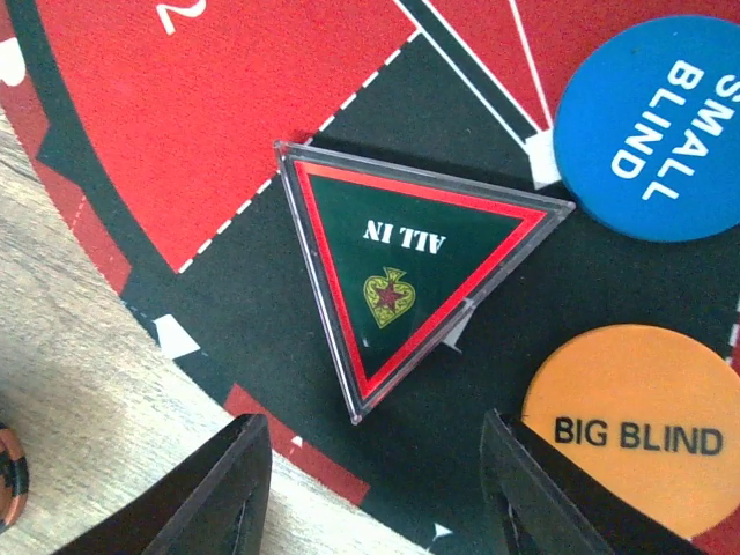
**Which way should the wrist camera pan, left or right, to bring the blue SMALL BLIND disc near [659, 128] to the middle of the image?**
Right

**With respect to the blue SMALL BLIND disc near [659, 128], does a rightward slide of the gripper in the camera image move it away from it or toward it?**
Toward it

